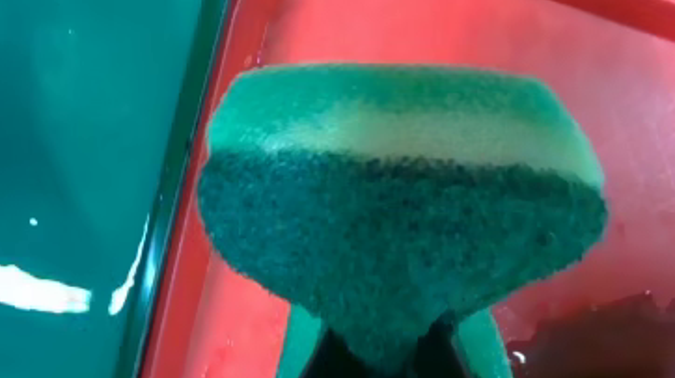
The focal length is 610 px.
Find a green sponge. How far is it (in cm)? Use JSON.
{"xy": [401, 183], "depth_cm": 6.9}
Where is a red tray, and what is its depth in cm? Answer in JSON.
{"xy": [662, 332], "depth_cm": 26.0}
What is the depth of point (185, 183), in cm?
19.3
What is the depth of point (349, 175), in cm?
6.9
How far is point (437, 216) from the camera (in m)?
0.070
